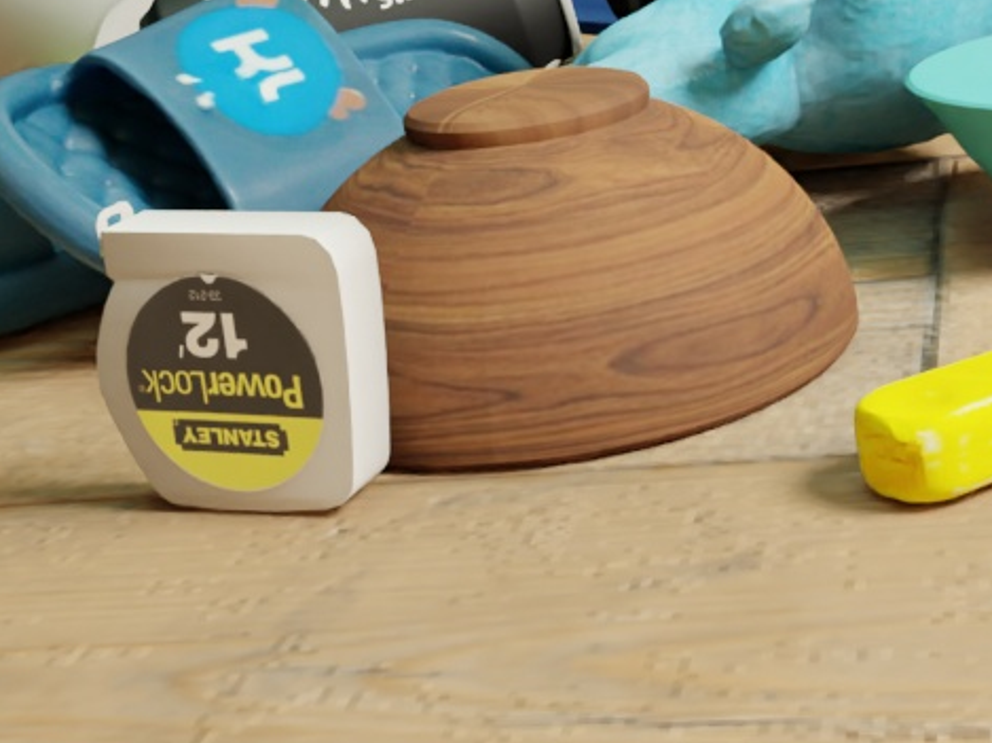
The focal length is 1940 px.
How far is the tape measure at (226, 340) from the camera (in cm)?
41.0
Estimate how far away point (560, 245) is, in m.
0.442
